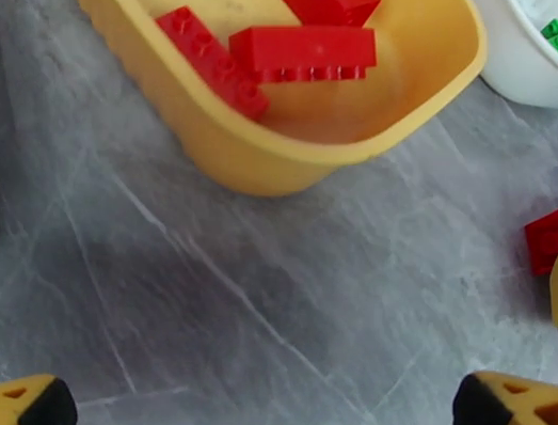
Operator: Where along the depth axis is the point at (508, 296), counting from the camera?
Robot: 22.4 centimetres.
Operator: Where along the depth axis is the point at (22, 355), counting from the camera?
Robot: 14.2 centimetres.
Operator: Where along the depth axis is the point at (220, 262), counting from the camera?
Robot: 18.0 centimetres.
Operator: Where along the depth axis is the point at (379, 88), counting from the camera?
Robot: 23.4 centimetres.
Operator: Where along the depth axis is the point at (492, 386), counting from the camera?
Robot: 8.2 centimetres.
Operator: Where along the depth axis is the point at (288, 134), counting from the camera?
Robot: 20.6 centimetres.
